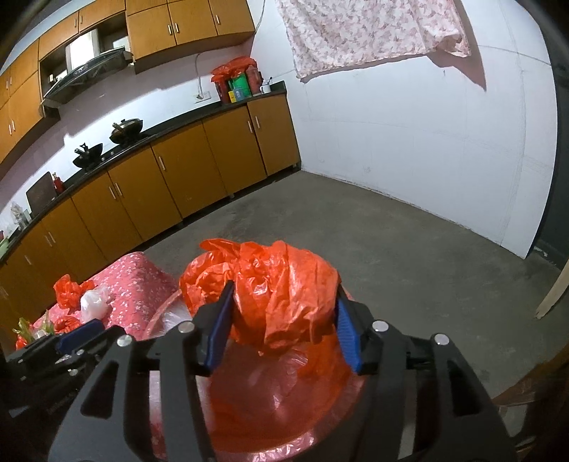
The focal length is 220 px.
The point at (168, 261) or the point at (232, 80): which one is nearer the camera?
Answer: the point at (168, 261)
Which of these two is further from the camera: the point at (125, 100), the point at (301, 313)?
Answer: It's the point at (125, 100).
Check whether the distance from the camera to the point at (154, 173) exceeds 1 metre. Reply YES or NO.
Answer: YES
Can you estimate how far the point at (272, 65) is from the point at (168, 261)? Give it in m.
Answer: ~1.79 metres
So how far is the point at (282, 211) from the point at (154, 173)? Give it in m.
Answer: My estimate is 0.97 metres.
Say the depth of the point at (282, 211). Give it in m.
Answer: Maybe 1.46 metres.
